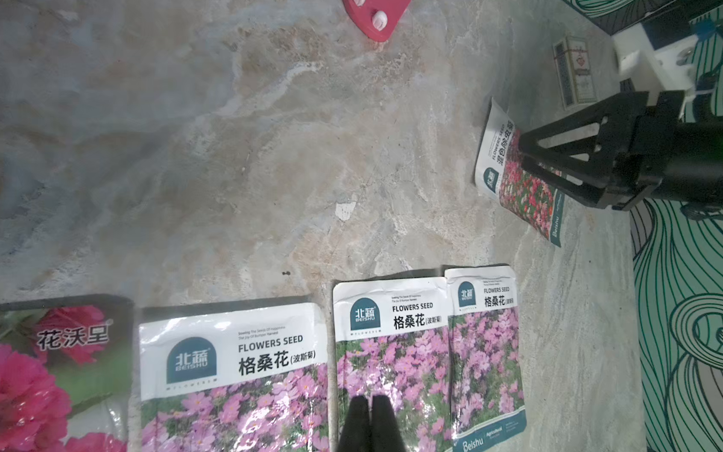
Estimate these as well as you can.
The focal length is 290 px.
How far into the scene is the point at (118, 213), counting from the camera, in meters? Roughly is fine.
0.17 m, roughly.
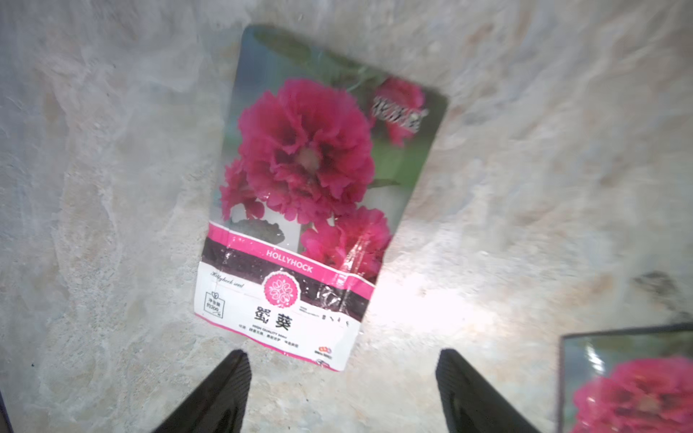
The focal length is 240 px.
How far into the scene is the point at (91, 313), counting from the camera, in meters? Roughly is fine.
0.19 m, roughly.
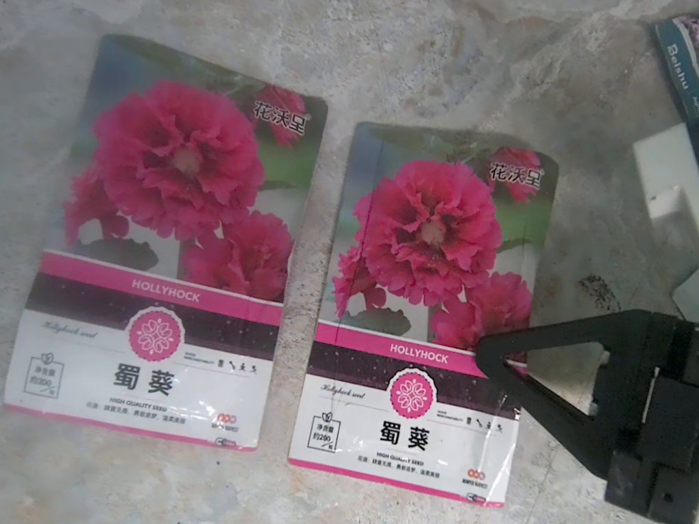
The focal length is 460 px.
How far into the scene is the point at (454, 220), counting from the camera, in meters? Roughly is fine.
0.26 m, roughly.
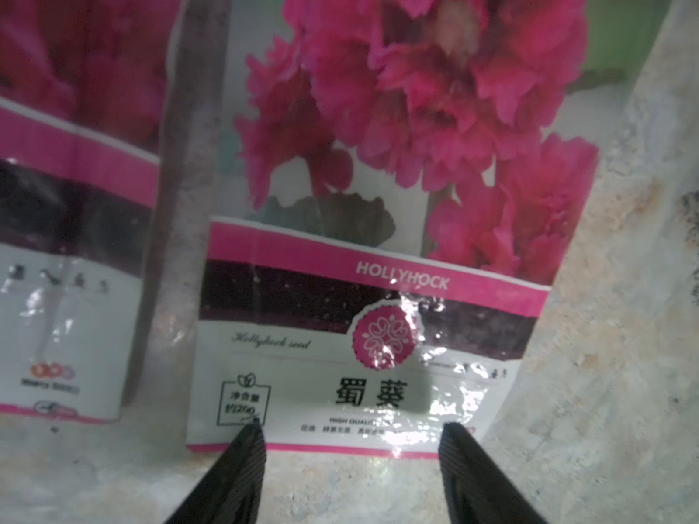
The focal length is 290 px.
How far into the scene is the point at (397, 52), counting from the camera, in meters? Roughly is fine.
0.07 m, roughly.
